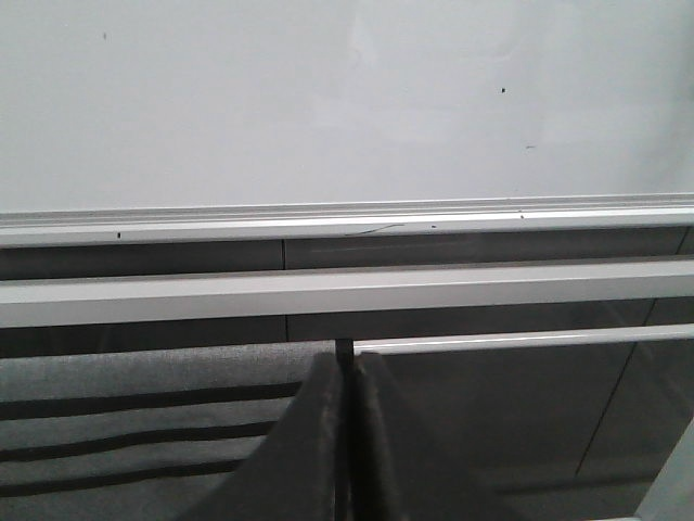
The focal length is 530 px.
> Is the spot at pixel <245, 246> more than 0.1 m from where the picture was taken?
Yes
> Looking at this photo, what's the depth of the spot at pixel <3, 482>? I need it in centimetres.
Approximately 40.7 cm
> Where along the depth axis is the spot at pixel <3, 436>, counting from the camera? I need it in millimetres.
Approximately 376 mm
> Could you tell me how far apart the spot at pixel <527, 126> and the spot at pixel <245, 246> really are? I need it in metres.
Approximately 0.167 m
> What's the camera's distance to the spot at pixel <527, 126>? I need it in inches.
Approximately 10.7 in
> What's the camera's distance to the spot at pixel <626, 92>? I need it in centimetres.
Approximately 26.6 cm
